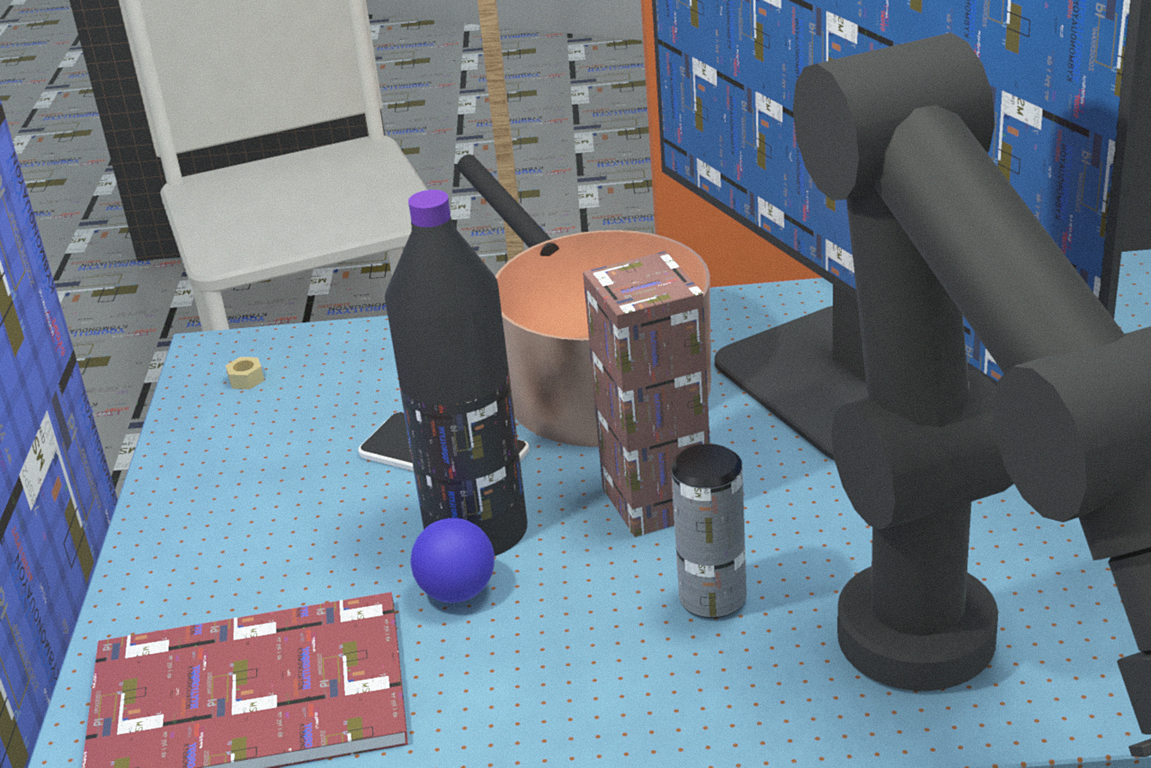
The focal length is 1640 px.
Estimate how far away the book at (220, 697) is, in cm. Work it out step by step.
Real size ≈ 23.2 cm
Edges: (88, 720), (400, 668)
Apparent size = √((400 - 88)² + (720 - 668)²) = 316 px
Depth = focal length × real size / apparent size = 1640 × 23.2 / 316 = 120.4 cm
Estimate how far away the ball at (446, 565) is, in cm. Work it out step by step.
Real size ≈ 6.5 cm
Edges: (422, 590), (481, 531)
Apparent size = √((481 - 422)² + (590 - 531)²) = 83 px
Depth = focal length × real size / apparent size = 1640 × 6.5 / 83 = 128.4 cm
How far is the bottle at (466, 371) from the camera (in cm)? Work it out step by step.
Real size ≈ 8.6 cm
Edges: (398, 380), (508, 367)
Apparent size = √((508 - 398)² + (380 - 367)²) = 111 px
Depth = focal length × real size / apparent size = 1640 × 8.6 / 111 = 127.1 cm
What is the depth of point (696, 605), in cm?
126.4
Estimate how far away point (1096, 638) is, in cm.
121.7
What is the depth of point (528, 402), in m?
1.485
